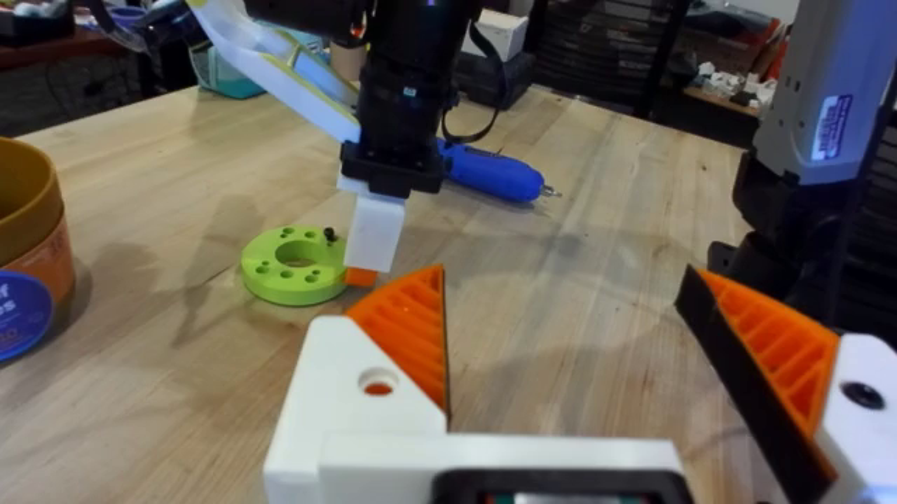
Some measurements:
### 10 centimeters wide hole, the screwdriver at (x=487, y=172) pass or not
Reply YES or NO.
YES

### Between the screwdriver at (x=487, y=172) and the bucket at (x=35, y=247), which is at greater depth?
the screwdriver

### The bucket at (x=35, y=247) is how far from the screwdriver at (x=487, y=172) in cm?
about 40.6 centimeters

